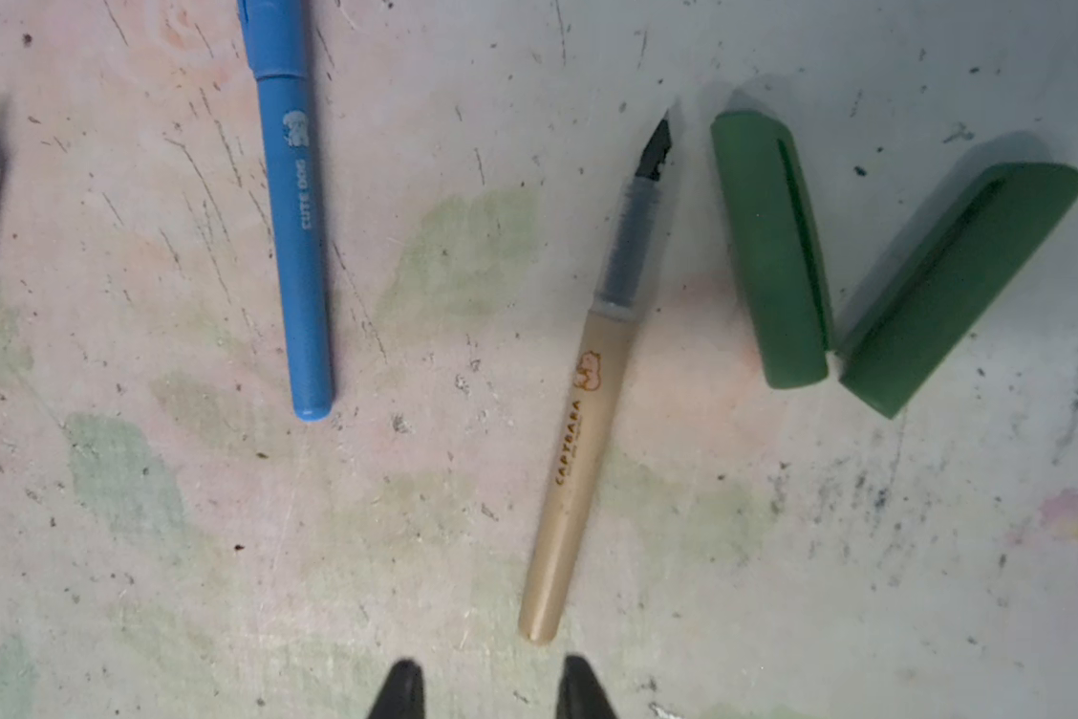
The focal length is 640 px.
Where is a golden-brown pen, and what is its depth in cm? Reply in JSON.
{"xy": [591, 399], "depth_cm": 15.2}
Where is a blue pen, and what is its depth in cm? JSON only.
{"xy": [282, 121], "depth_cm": 15.8}
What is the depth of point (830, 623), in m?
0.155
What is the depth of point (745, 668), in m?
0.160
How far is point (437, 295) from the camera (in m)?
0.167
